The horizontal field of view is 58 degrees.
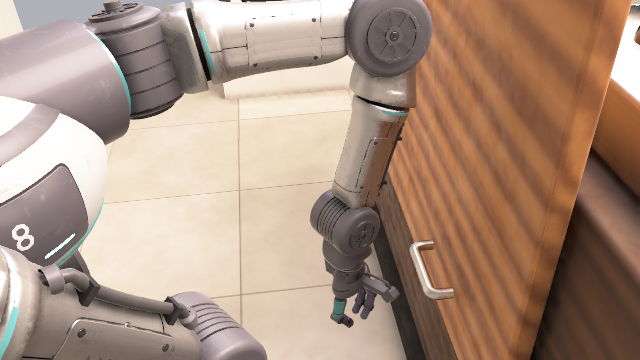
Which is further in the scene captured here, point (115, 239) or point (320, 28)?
point (115, 239)

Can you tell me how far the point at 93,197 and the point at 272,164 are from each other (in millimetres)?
1519

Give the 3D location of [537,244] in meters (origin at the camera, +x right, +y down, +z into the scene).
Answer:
(0.211, 0.063, 0.566)

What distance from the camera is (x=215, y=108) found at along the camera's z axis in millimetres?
2297

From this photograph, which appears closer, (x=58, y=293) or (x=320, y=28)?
(x=58, y=293)

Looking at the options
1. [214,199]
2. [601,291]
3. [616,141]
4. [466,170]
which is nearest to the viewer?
[601,291]

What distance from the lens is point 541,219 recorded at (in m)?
0.55

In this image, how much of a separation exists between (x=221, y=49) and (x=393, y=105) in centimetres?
18.1

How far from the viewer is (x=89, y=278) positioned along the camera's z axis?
0.26 m

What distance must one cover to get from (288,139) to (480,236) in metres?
1.42

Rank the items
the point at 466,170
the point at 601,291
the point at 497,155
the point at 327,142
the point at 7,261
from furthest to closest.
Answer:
the point at 327,142 > the point at 466,170 > the point at 497,155 > the point at 601,291 > the point at 7,261

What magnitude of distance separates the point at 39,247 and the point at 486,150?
47.9 cm

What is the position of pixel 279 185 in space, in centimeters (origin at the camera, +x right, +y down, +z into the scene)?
(-13.0, 1.8, 187.1)

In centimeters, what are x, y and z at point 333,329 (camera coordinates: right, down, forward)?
(3.2, 35.8, 139.6)

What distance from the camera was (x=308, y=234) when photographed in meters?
1.68

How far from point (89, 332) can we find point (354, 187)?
0.40 metres

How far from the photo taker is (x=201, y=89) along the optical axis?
534mm

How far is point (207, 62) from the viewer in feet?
1.71

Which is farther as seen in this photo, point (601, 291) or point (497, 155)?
point (497, 155)

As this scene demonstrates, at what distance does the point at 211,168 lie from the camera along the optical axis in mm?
1961

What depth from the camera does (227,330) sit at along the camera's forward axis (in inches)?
13.04

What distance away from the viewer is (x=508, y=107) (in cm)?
60.1

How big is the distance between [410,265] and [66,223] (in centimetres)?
98.8
